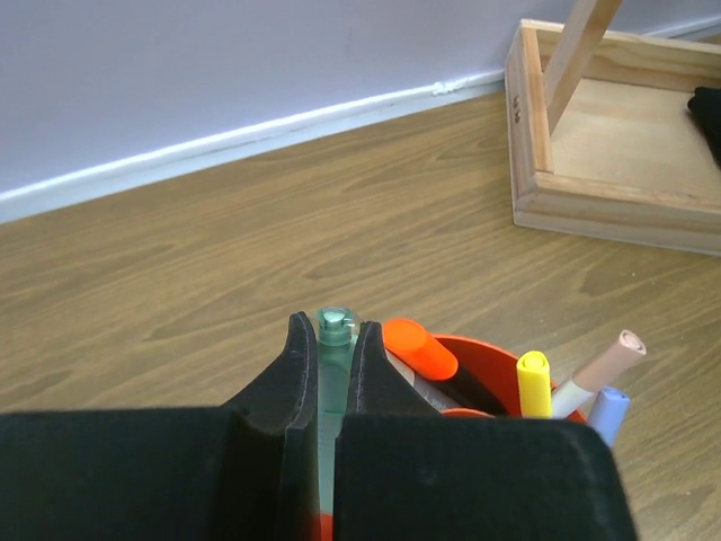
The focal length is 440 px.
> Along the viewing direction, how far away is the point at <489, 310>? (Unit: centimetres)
33.9
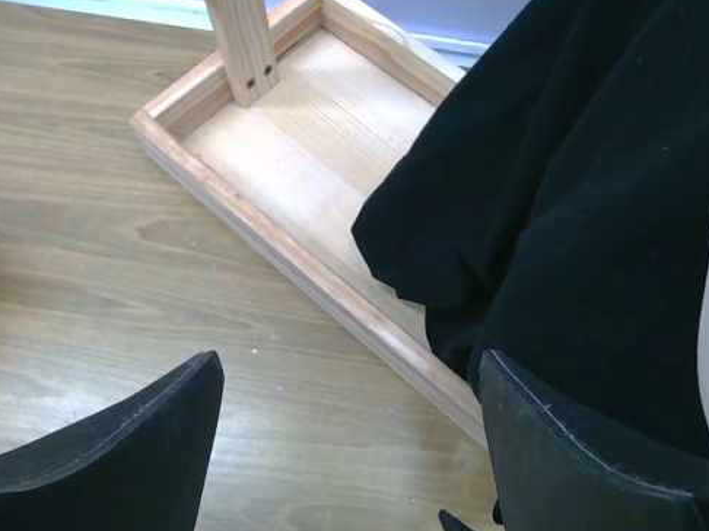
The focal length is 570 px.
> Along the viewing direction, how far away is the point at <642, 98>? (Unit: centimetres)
20.0
